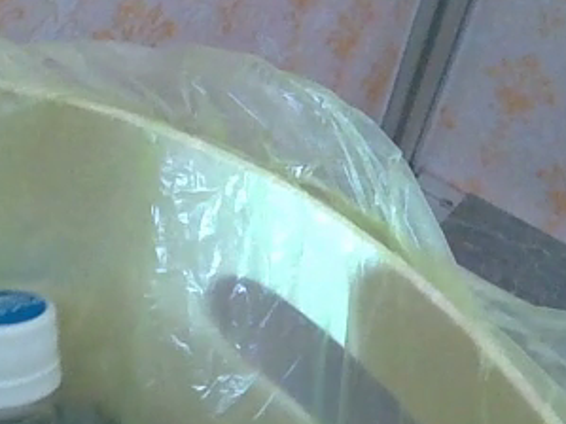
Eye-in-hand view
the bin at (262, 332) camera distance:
157 millimeters
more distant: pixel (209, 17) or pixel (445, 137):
Pixel (445, 137)
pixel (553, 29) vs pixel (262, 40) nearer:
Pixel (262, 40)
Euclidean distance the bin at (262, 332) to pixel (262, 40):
289 millimeters
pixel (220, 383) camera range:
168 millimeters
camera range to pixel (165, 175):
155 millimeters
